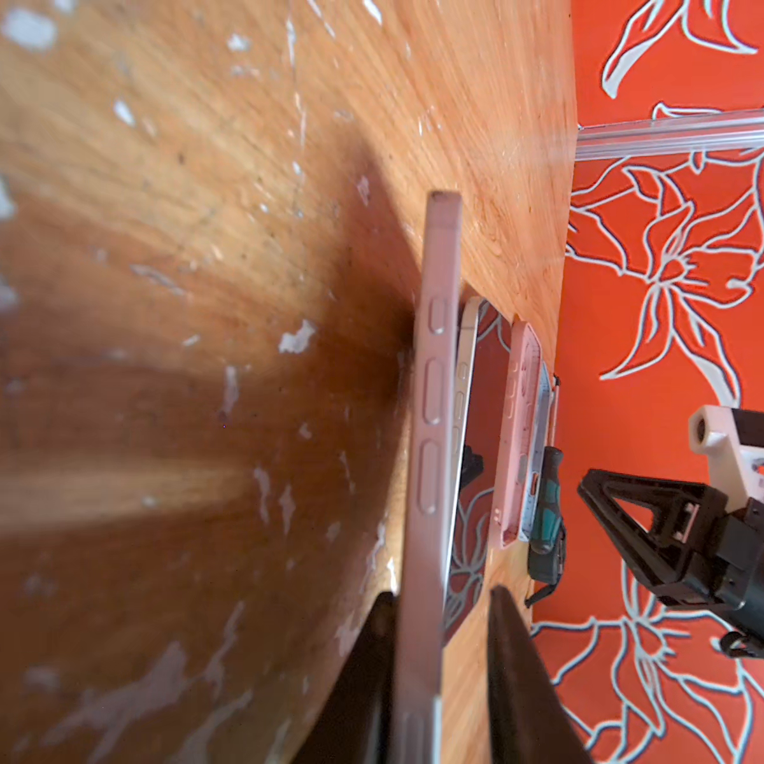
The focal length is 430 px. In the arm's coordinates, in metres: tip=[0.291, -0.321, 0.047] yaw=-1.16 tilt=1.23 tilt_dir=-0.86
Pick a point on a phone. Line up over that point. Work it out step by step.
Phone: pixel (433, 396)
Where the gripper would land: (310, 582)
Offset right in the picture ≈ -0.002 m
Offset up in the picture ≈ 0.047 m
Picture right, in the arm's axes = (cos(yaw), sin(yaw)) = (cos(-1.16), sin(-1.16)) = (0.399, -0.917)
Picture up, in the arm's axes = (-sin(yaw), cos(yaw)) = (0.917, 0.399)
Move = offset right × picture right + offset up × picture up = -0.002 × (0.399, -0.917) + 0.047 × (0.917, 0.399) = (0.042, 0.021) m
Target = tip + move = (0.291, -0.321) + (0.042, 0.021) = (0.333, -0.300) m
Length of the move = √(0.042² + 0.021²) = 0.047 m
Already lined up (within 0.02 m)? 0.047 ≥ 0.02, so no
